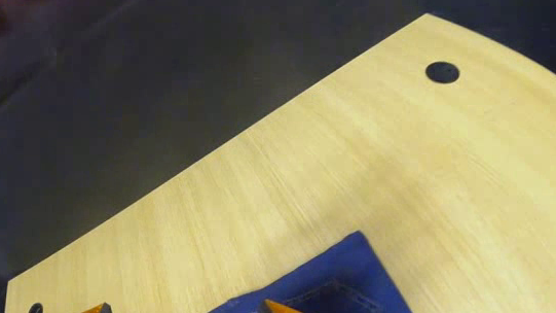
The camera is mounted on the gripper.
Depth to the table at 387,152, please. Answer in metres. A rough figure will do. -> 0.42 m or so.
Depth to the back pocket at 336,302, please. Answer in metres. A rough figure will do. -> 0.29 m or so.
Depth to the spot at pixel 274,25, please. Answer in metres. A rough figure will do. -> 0.41 m or so.
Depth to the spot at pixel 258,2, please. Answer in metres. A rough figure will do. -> 0.37 m or so.
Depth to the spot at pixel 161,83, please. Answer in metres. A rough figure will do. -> 0.39 m or so.
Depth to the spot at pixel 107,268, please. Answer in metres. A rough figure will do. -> 0.47 m or so.
